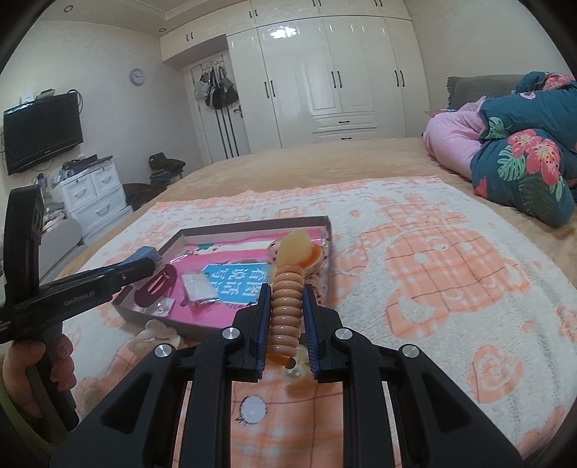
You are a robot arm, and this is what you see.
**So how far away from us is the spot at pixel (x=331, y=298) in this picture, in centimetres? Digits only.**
25.1

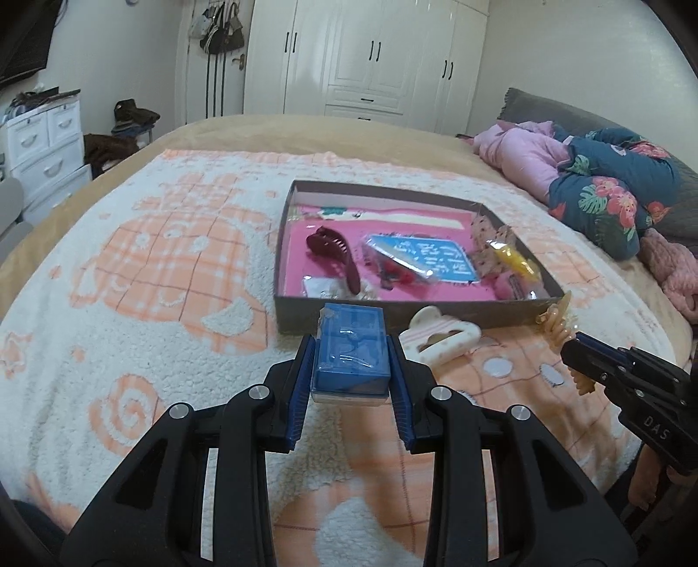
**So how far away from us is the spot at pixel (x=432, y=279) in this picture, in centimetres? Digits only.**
25.4

